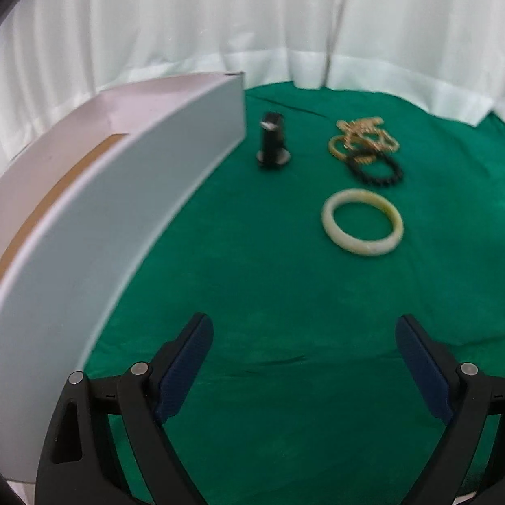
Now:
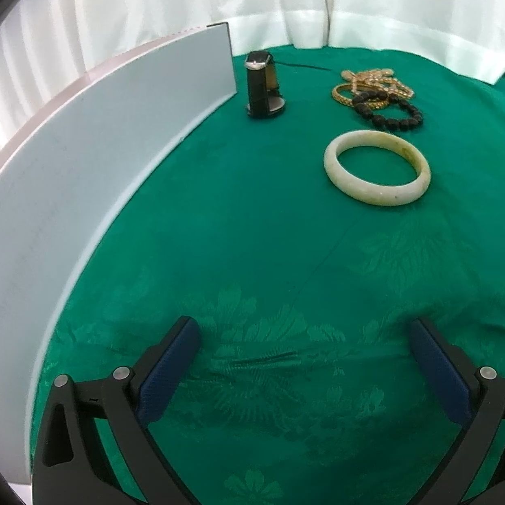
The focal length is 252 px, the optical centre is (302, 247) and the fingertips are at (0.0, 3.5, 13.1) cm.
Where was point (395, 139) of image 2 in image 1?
[378, 198]
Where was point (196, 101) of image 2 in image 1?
[213, 147]
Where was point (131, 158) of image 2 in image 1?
[162, 200]
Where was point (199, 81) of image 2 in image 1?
[217, 130]
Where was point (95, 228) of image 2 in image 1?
[132, 258]
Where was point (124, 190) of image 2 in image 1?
[156, 226]
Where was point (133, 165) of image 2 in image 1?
[163, 206]
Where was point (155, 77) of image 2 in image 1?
[183, 129]
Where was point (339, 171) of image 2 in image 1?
[333, 226]
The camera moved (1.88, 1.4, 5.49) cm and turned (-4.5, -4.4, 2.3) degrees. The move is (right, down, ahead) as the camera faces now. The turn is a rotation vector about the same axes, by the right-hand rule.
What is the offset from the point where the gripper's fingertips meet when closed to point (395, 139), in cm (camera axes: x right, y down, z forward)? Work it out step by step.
Match in image 1: (378, 198)
Lens distortion: too large to triangulate
Estimated depth ≈ 17.7 cm
Right of the camera ≈ 7.4 cm
Down from the camera ≈ -8.5 cm
Offset = (right, down, depth) - fingertips = (7.4, -8.5, 17.7) - (0.0, 3.5, 13.1) = (7.4, -12.0, 4.6) cm
Is that point where the fingertips would close? no
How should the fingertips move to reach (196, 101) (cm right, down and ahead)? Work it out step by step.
Match in image 1: (213, 147)
Lens distortion: too large to triangulate
Estimated depth ≈ 20.3 cm
Right of the camera ≈ -10.4 cm
Down from the camera ≈ -14.4 cm
Offset = (right, down, depth) - fingertips = (-10.4, -14.4, 20.3) - (0.0, 3.5, 13.1) = (-10.4, -17.9, 7.2) cm
Is that point where the fingertips would close? no
